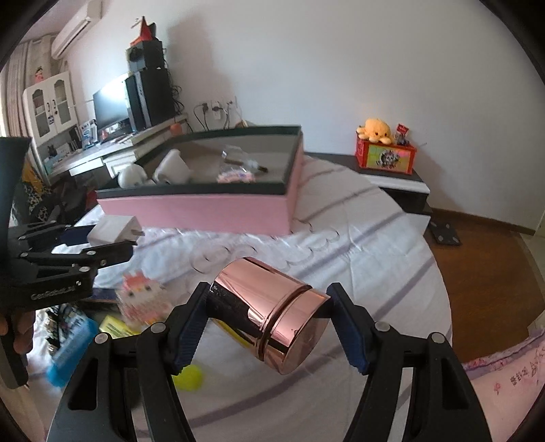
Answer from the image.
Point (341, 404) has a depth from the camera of 3.4 inches.
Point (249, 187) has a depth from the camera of 7.1 inches.
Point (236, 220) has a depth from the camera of 8.1 inches.
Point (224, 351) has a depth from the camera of 4.8 inches.
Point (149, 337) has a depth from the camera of 2.5 inches.
